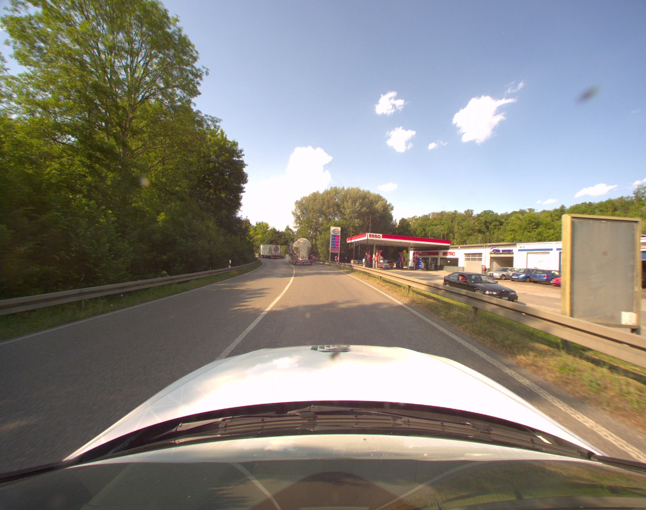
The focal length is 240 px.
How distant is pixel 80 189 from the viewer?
1167 centimetres

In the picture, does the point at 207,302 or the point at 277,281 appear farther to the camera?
the point at 277,281

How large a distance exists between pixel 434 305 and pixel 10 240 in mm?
11116

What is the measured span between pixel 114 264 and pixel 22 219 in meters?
2.41

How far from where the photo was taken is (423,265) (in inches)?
1581

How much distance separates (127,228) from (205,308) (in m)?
10.8

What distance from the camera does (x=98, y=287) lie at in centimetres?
705

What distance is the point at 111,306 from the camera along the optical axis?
23.3 feet

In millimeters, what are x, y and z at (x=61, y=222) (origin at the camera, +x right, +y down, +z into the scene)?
(-8037, -942, 7296)

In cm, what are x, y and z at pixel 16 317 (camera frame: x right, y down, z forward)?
(-680, 138, 529)

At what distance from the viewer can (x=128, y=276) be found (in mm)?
9699

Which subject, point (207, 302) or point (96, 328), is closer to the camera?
point (96, 328)

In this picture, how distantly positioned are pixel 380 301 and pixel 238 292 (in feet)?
19.3

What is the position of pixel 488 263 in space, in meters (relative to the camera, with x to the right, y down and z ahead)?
(22.59, 1.35, 33.85)

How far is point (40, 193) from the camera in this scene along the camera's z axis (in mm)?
7461

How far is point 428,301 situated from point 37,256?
11.8m

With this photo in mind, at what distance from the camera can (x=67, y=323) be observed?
5.72m

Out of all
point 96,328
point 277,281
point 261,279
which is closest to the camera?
point 96,328

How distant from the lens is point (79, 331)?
16.5 feet

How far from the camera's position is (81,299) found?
655 cm

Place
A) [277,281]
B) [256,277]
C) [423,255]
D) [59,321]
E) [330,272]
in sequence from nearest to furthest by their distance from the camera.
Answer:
[59,321]
[277,281]
[256,277]
[330,272]
[423,255]

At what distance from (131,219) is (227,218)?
26052 mm

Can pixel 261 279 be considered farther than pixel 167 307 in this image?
Yes
